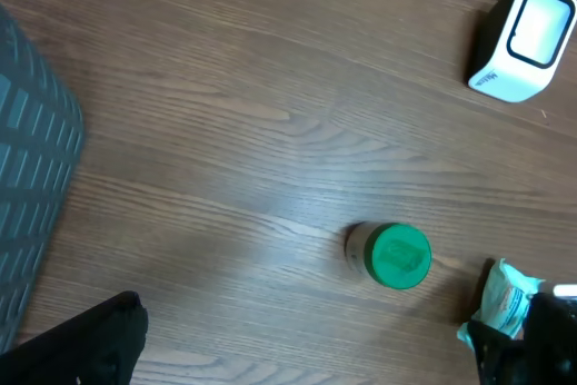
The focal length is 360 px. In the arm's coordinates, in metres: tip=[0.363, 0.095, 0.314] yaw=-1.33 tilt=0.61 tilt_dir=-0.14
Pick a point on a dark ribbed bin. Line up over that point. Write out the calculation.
Dark ribbed bin: at (22, 108)
Going straight down, the gripper lands at: (247, 243)
Offset right in the image ~ -0.160 m
Offset up in the image ~ 0.097 m
Image right, in the arm's axes = (cos(yaw), sin(yaw)) = (cos(-1.33), sin(-1.33)) = (0.238, -0.971)
Image up, in the arm's axes = (-sin(yaw), cos(yaw)) = (0.971, 0.238)
Move = offset right * image right + offset up * image up = -0.160 * (0.238, -0.971) + 0.097 * (0.971, 0.238) = (0.056, 0.178) m
Goal = tip + move = (0.363, 0.095) + (0.056, 0.178) = (0.419, 0.273) m
Distance to move = sqrt(0.056**2 + 0.178**2) = 0.187 m
Lined up to begin with (within 0.02 m)? 0.187 >= 0.02, so no
